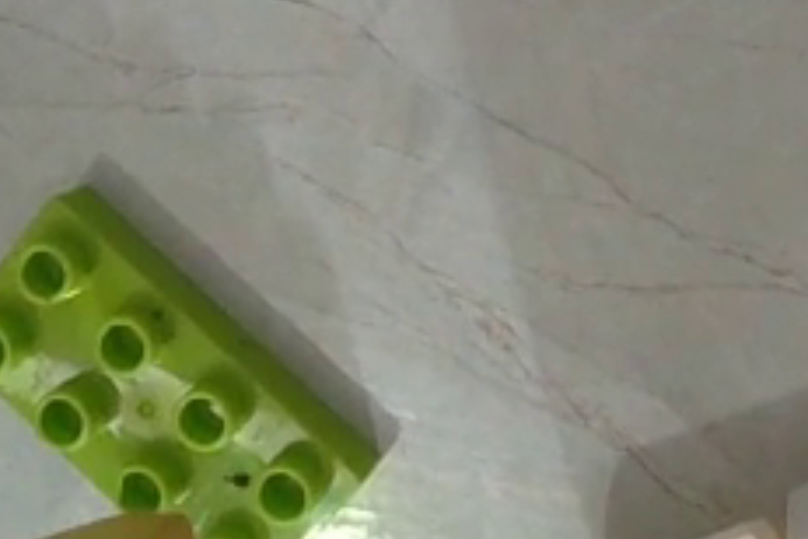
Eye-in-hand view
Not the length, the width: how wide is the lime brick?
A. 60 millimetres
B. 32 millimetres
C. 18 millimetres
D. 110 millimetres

B.

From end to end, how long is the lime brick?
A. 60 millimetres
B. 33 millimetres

A.

